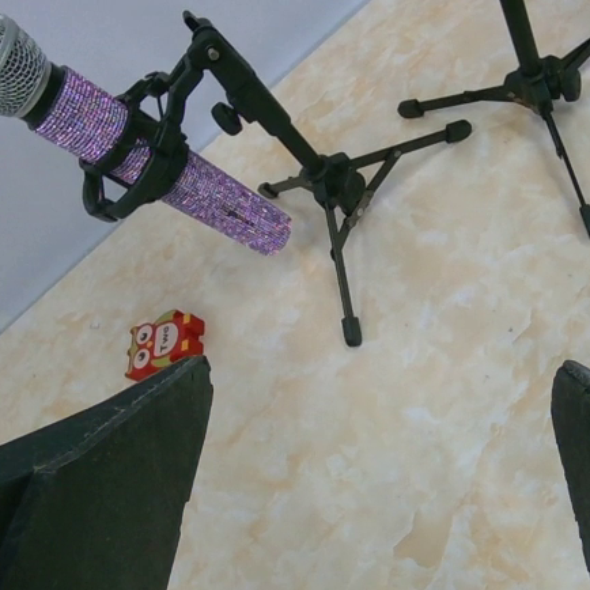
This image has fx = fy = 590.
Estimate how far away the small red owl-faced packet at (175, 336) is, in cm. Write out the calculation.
Physical span ≈ 7.2 cm
Edges: (129, 357), (204, 325)
Apparent span = √((204 - 129)² + (357 - 325)²) = 82 px
Distance = focal length · physical span / apparent span = 590 · 7.2 / 82 = 51.8 cm
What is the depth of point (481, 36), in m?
0.517
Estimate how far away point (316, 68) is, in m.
0.601
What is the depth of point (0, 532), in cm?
6.8
